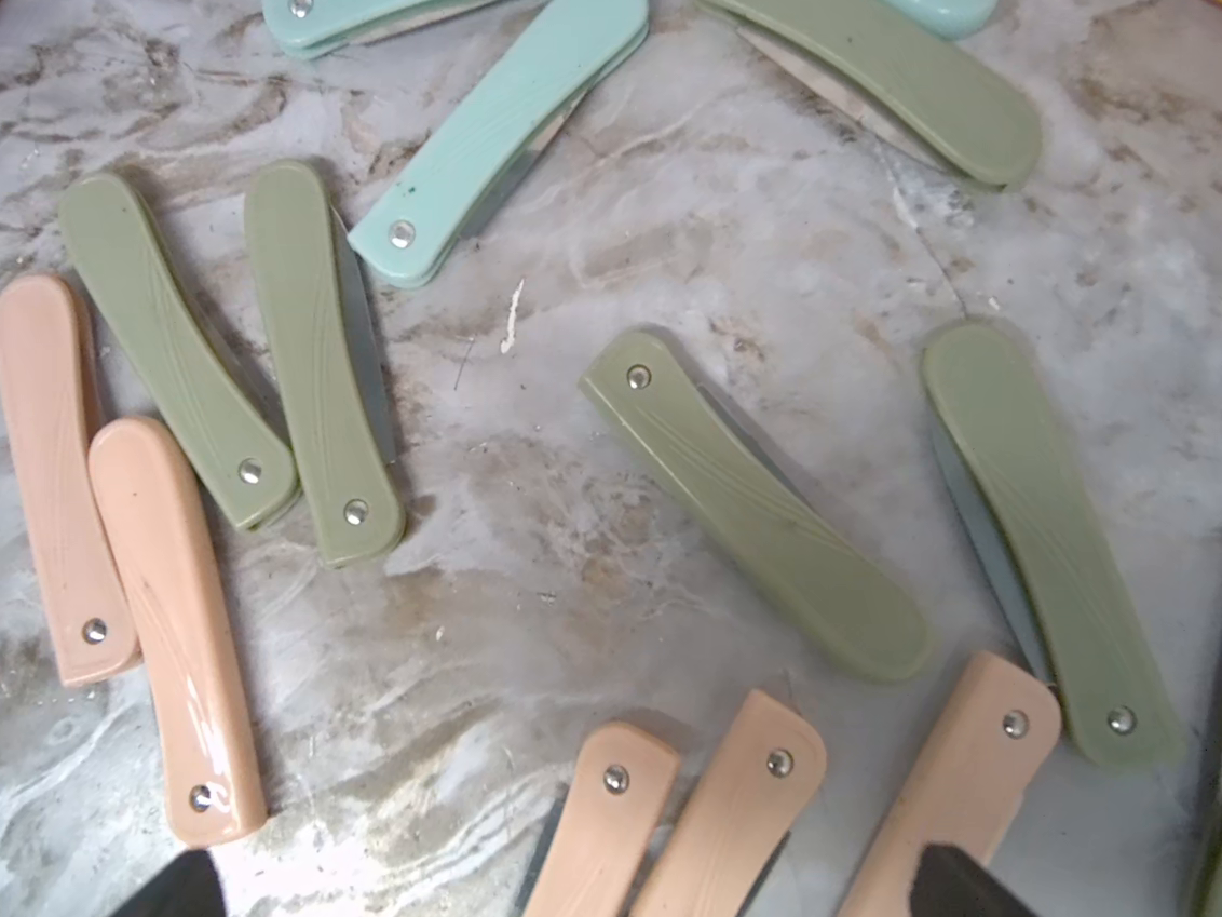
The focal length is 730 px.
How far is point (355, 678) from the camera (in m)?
0.181
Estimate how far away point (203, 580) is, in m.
0.177
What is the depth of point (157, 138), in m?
0.202
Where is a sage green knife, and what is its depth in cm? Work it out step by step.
Location: (238, 457)
Edge pixels: (77, 183), (272, 514)
Span in pixels = √((272 − 77)² + (514 − 183)²) = 384 px
Real span ≈ 9.8 cm
Distance = focal length × real span ÷ span in pixels = 730 × 9.8 ÷ 384 = 18.6 cm
